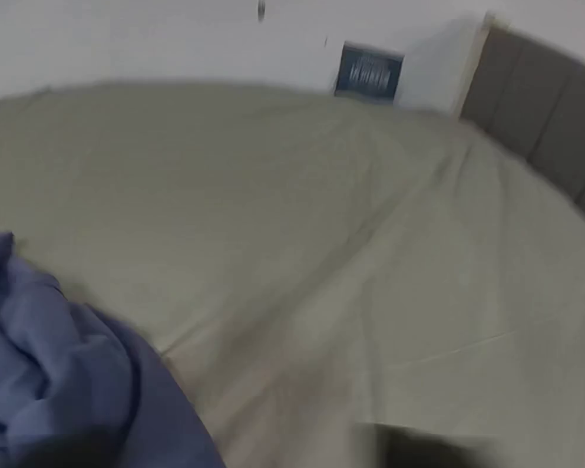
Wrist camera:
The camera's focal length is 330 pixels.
Operator: Which object has the greater depth, the spot at pixel (523,151) or the spot at pixel (480,385)?
Robot: spot at pixel (523,151)
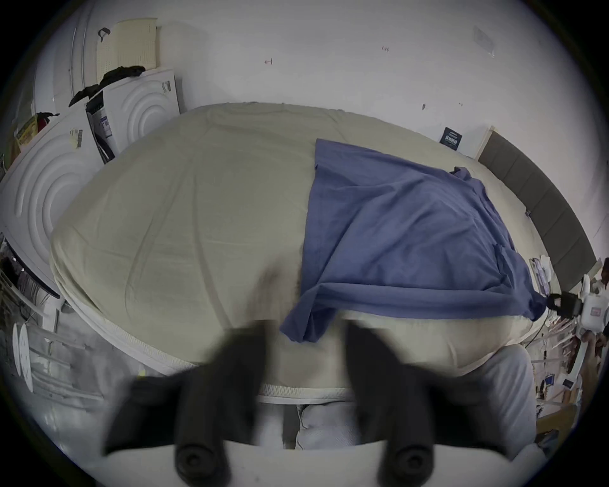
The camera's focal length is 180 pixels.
Operator: Which object has the greater depth, the spot at pixel (291,252) or the spot at pixel (447,133)?
Robot: spot at pixel (447,133)
